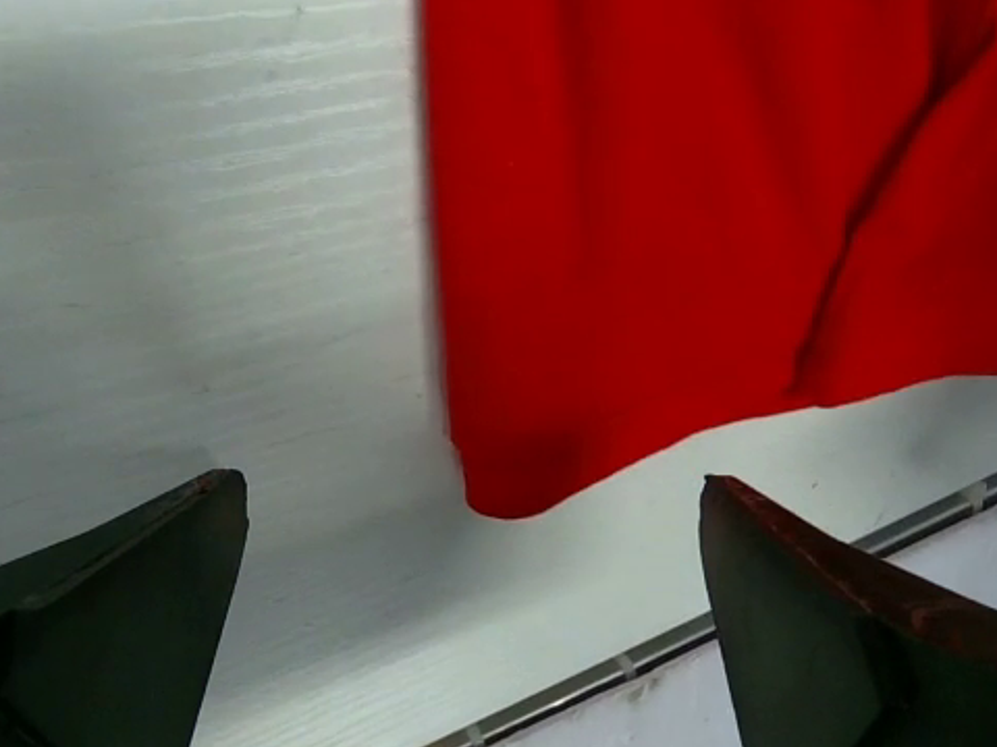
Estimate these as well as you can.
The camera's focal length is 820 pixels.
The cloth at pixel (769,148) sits 10 cm from the gripper's fingertips.
